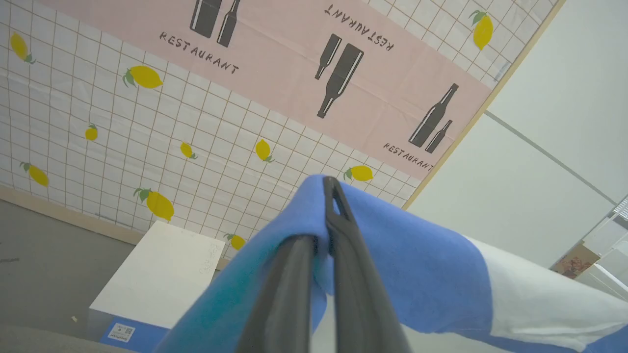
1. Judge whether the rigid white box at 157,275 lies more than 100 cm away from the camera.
No.
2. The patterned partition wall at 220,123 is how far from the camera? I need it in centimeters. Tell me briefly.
It's 59.9 cm away.
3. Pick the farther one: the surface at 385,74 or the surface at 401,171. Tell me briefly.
the surface at 401,171
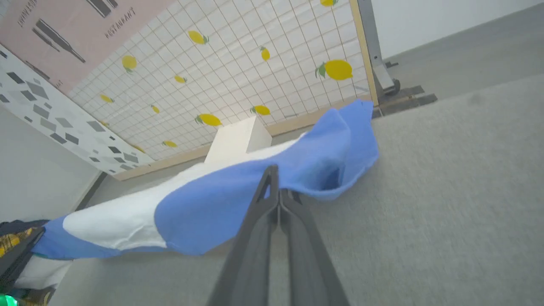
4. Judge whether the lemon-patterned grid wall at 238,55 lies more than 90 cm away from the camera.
No.
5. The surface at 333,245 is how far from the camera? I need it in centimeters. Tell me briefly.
It's 20.0 cm away.
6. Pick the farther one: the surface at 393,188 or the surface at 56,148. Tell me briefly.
the surface at 56,148
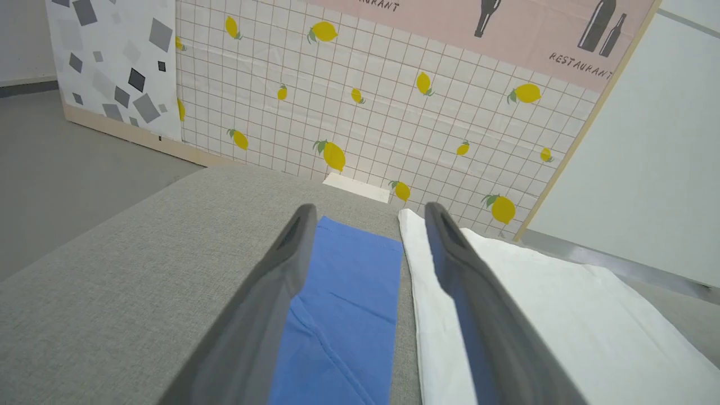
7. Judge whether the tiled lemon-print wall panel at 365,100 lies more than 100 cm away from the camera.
No.
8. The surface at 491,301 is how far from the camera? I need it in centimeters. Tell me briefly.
It's 6.8 cm away.
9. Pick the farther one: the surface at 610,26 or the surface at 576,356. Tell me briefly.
the surface at 610,26
